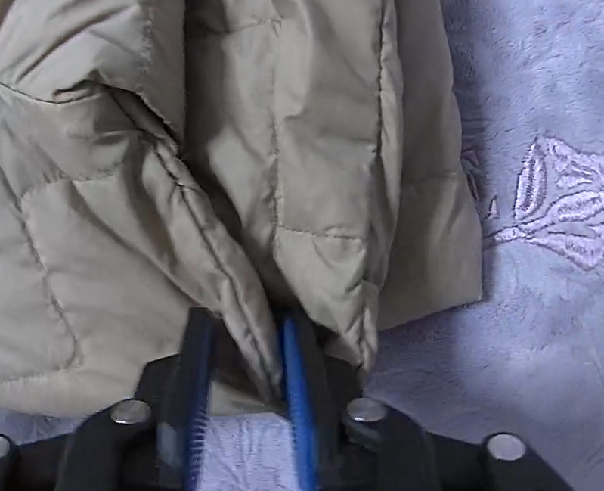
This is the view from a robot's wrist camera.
Prompt: How far back from the lens is the surface at (x=380, y=110), in cm? Return JSON.
Response: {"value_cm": 10.9}

Prompt: For my depth test, please say which of the embroidered flower and the surface at (x=335, y=438) is the farther object. Return JSON.
Response: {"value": "embroidered flower"}

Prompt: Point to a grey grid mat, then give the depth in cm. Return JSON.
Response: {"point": null, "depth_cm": null}

Prompt: Please tell me whether the surface at (x=492, y=458) or the surface at (x=499, y=141) is farther from the camera. Return JSON.
Response: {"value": "surface at (x=499, y=141)"}

